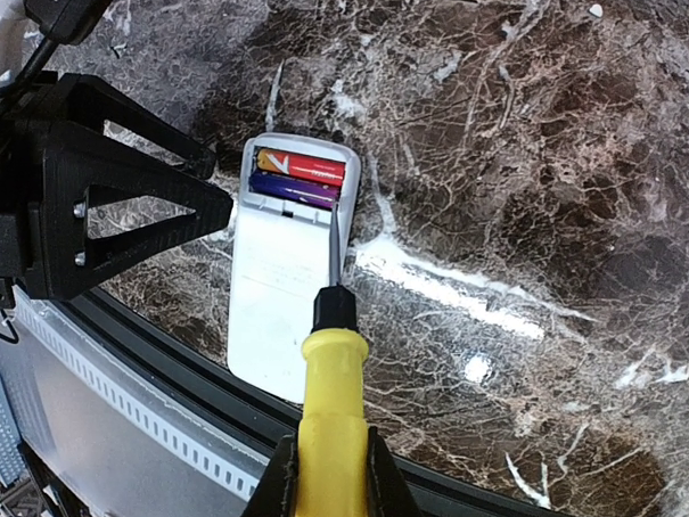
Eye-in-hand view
**Question:** Is the point at (177, 290) at a shallower depth than the point at (388, 255)? Yes or no?
**Answer:** No.

**Question:** Is the point at (361, 419) at a shallower depth than the point at (262, 260)? Yes or no?
**Answer:** Yes.

**Question:** Tell me if the point at (425, 10) is nearer to the camera than 6 centimetres. Yes or no?
**Answer:** No.

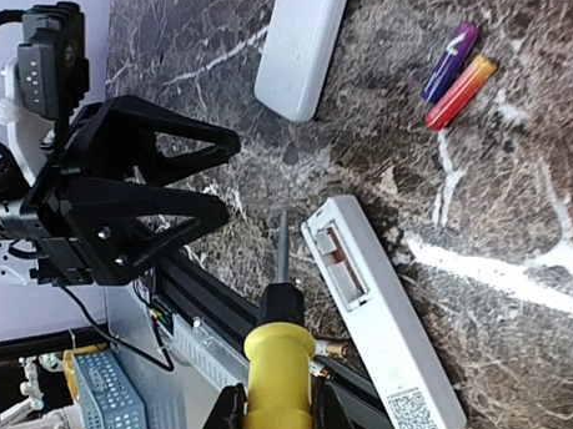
**Question:** Is the point at (467, 409) at a shallower depth than the point at (137, 92)? Yes or no?
**Answer:** Yes.

**Question:** Is the point at (234, 96) at a shallower depth than the point at (524, 351)? Yes or no?
**Answer:** No.

**Question:** Tell me if the point at (45, 427) is nearer to the camera than 170 centimetres. Yes or no?
**Answer:** Yes.

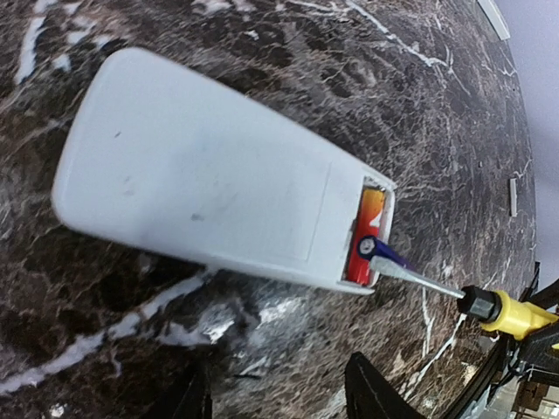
**Question:** Is the point at (202, 319) at a shallower depth than the point at (98, 141)? Yes or no?
**Answer:** No.

**Question:** Is the point at (259, 57) at a shallower depth than the point at (404, 70)? Yes or no?
**Answer:** Yes.

**Question:** Tell me if the point at (312, 231) is nearer to the camera than 4.8 centimetres. Yes or no?
**Answer:** No.

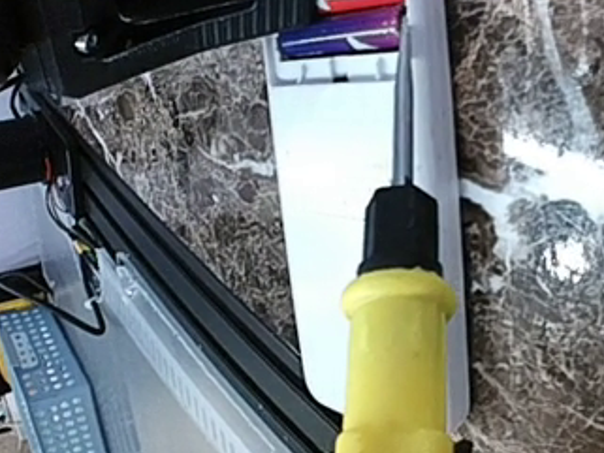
**Question:** Is the point at (136, 19) at a shallower depth than the point at (399, 296)? Yes or no?
**Answer:** No.

**Question:** Is the point at (51, 234) at a shallower depth than the point at (305, 104)? Yes or no?
**Answer:** No.

**Question:** Tell me if the point at (234, 31) is nearer to the camera than 40 centimetres. Yes or no?
**Answer:** Yes.

